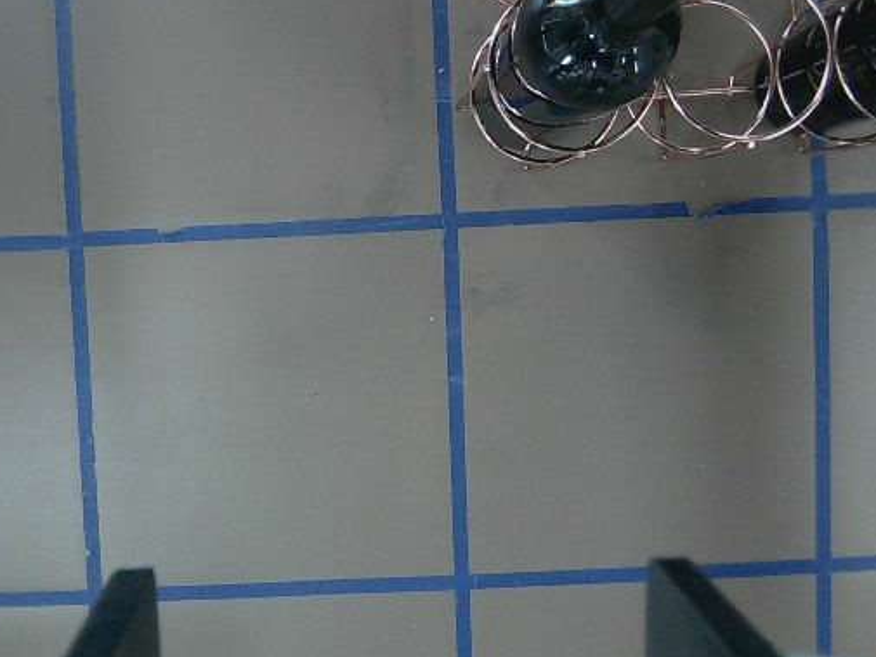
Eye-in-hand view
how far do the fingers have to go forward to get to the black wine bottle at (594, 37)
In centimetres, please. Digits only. 19.1
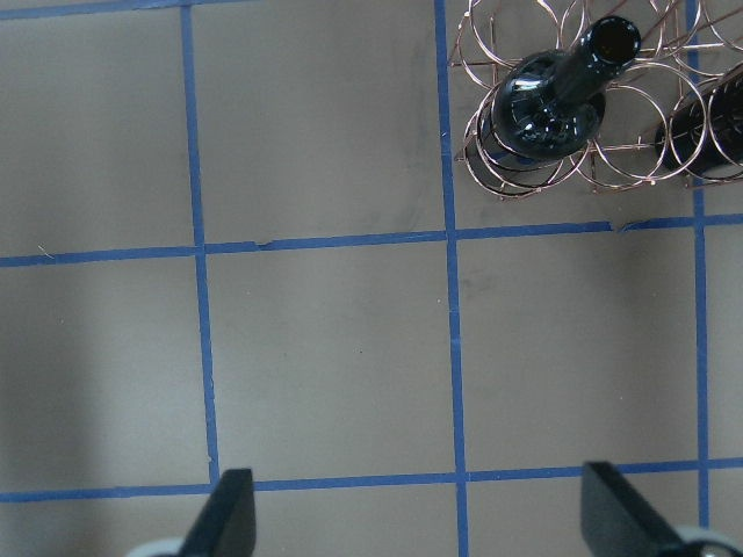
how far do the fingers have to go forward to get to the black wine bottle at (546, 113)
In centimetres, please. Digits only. 19.1
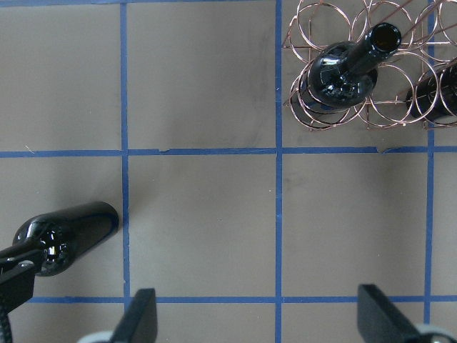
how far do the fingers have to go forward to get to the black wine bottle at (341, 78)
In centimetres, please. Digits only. 19.3
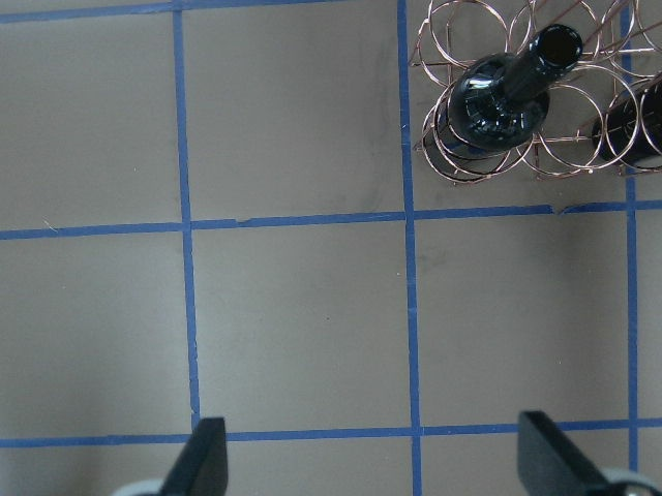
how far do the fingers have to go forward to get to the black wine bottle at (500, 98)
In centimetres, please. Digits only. 18.6
